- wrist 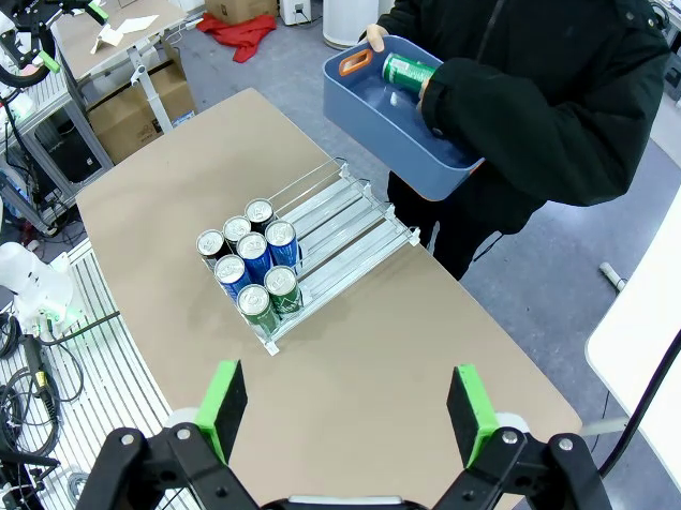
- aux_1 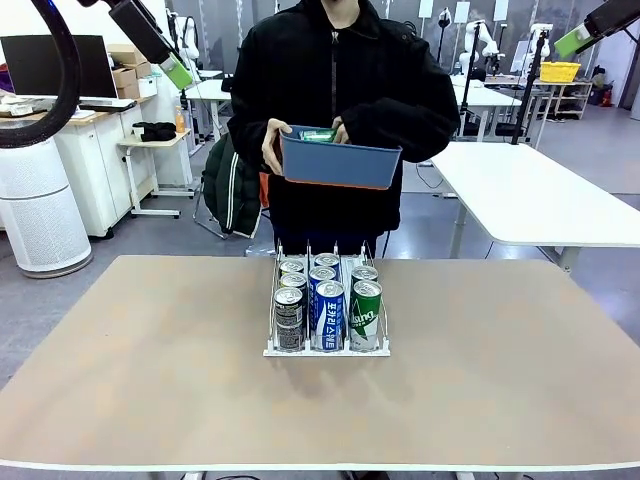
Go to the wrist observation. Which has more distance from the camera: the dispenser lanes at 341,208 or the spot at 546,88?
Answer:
the dispenser lanes at 341,208
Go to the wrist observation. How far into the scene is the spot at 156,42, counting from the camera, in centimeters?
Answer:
roughly 194.0 centimeters
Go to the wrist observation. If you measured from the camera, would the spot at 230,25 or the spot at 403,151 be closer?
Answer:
the spot at 403,151
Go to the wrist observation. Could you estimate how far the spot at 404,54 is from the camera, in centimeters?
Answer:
roughly 63.6 centimeters
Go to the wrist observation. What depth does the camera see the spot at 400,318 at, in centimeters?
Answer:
roughly 72.2 centimeters
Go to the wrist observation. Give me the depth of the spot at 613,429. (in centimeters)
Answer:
roughly 80.7 centimeters
